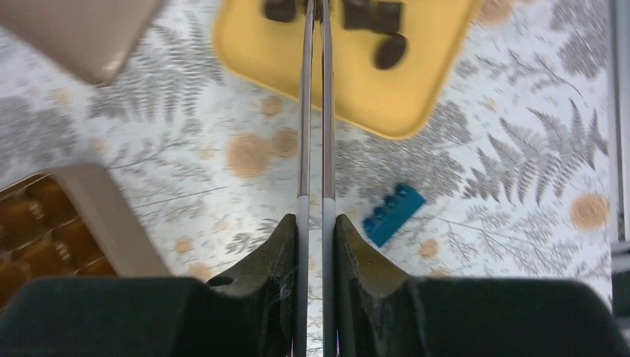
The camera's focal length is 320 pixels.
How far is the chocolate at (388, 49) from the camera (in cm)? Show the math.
True size ≈ 2.5 cm
Edge pixels: (381, 42), (399, 61)
Size in the image = √((399 - 381)² + (61 - 42)²) = 26 px
Distance from the camera = focal length · true size / size in the image = 320 · 2.5 / 26 = 30.8 cm
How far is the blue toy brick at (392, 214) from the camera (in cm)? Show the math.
True size ≈ 2.7 cm
Edge pixels: (383, 205), (402, 223)
Size in the image = √((402 - 383)² + (223 - 205)²) = 26 px
Distance from the camera = focal length · true size / size in the image = 320 · 2.7 / 26 = 33.2 cm
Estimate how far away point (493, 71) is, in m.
0.318
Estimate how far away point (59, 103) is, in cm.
31.7
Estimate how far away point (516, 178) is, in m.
0.334
